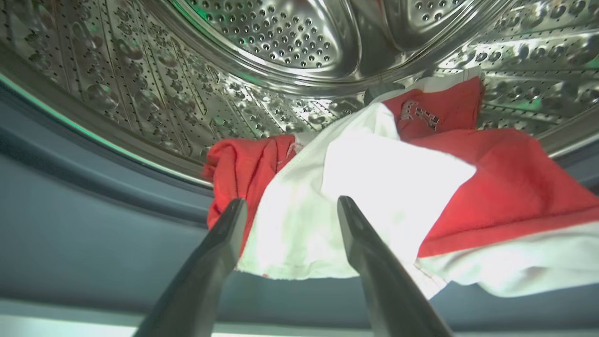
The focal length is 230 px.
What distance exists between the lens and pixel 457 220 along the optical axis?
112 millimetres

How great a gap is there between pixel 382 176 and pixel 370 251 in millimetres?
50

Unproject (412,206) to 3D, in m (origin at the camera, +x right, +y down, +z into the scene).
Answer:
(0.056, 0.022, 0.112)

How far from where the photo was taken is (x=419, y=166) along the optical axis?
0.112 meters

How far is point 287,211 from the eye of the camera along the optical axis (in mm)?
123

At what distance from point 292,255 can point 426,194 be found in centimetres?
7.4

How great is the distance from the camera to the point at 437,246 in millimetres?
112

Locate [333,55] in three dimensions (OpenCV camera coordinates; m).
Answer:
(0.048, -0.148, 0.312)

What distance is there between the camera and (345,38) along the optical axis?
29.3 centimetres

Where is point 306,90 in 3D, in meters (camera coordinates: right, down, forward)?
(0.012, -0.106, 0.336)

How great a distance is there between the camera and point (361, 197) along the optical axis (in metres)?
0.114

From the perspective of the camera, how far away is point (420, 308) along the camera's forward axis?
0.053m

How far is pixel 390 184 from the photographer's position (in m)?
0.113

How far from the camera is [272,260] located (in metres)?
0.120
